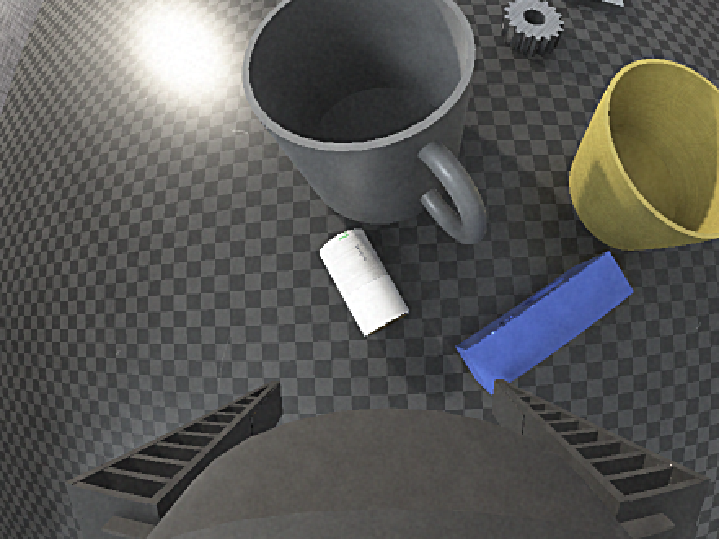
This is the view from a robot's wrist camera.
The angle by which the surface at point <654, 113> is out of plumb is 7°.
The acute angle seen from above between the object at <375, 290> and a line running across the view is 61°.
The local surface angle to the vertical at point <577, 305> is 90°.
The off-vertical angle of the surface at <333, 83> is 0°.
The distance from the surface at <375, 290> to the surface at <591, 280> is 4.0 inches.
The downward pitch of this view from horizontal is 78°.
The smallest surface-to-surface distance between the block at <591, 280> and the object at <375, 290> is 1.2 inches.
